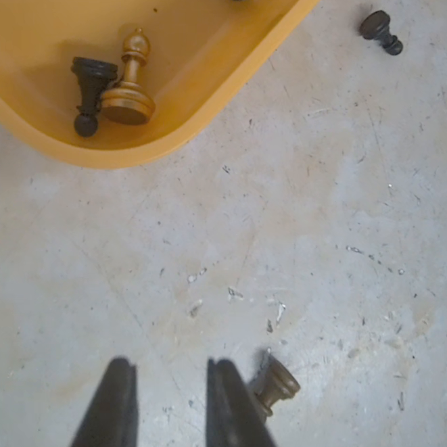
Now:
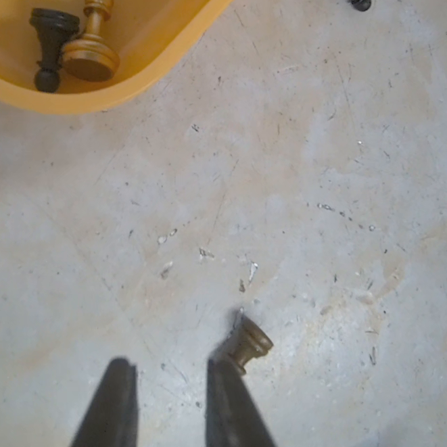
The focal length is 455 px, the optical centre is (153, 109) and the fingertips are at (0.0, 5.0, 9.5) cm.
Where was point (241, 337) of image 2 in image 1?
[268, 378]
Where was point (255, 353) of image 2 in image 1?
[281, 395]
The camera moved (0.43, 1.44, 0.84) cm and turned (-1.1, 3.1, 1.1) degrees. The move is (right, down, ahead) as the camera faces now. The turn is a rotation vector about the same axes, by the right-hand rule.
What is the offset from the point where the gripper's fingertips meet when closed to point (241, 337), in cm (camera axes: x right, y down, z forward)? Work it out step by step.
Same point in image 1: (268, 378)
Lens distortion: small, but non-square pixels can throw off triangulation
Estimated depth: about 20.8 cm
Right of the camera: about 4.0 cm
Down from the camera: about 9.8 cm
From the fingertips = (right, down, depth) - fingertips = (4.0, 9.8, 20.8) - (0.0, 5.0, 9.5) = (4.0, 4.8, 11.3) cm
Would the fingertips close on that exact spot? no
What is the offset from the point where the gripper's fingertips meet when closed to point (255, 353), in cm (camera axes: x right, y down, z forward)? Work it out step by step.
Same point in image 1: (281, 395)
Lens distortion: small, but non-square pixels can throw off triangulation
Estimated depth: about 20.4 cm
Right of the camera: about 4.6 cm
Down from the camera: about 10.2 cm
From the fingertips = (right, down, depth) - fingertips = (4.6, 10.2, 20.4) - (0.0, 5.0, 9.5) = (4.6, 5.2, 10.9) cm
Would the fingertips close on that exact spot? no
